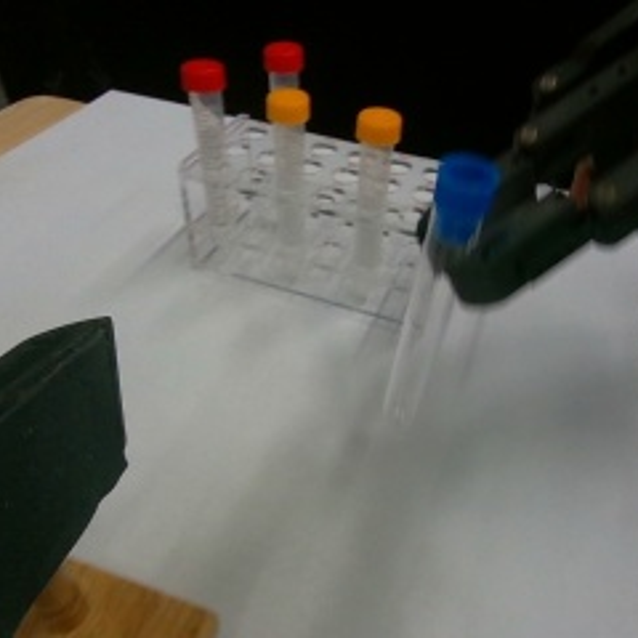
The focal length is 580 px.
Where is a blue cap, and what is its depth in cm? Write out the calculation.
Position in the image: (469, 179)
Edges: (457, 242), (471, 156)
Apparent size = √((471 − 457)² + (242 − 156)²) = 87 px
True size ≈ 2.3 cm
Distance from the camera = focal length × true size ÷ apparent size = 580 × 2.3 ÷ 87 = 15.3 cm
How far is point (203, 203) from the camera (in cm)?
35.6
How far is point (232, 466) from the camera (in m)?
0.272
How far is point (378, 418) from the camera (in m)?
0.298
